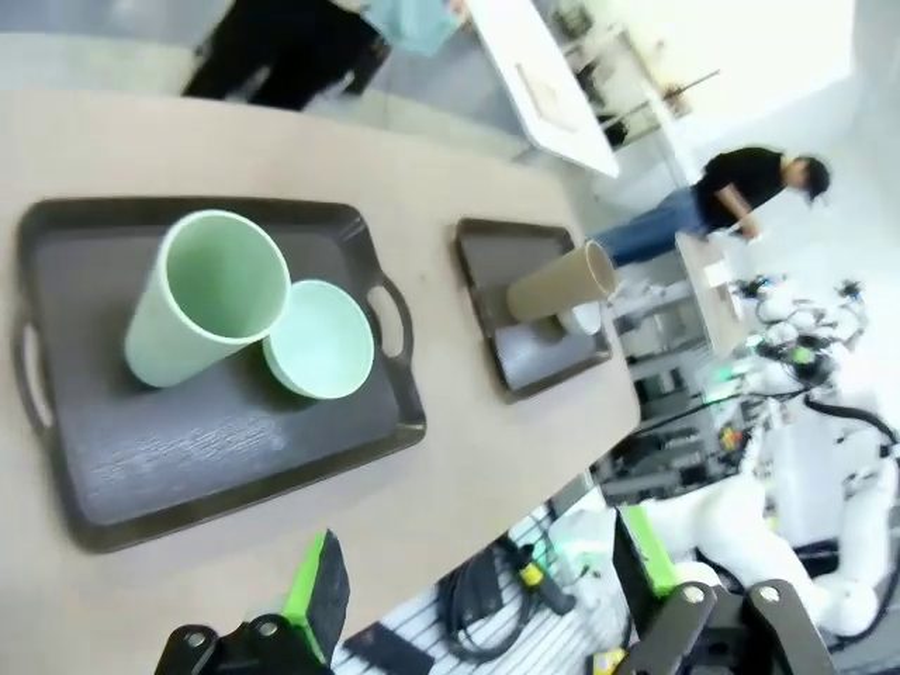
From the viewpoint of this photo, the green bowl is 18.5 inches away.
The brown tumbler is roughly 2.9 inches across.
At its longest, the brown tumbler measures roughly 6.8 inches.
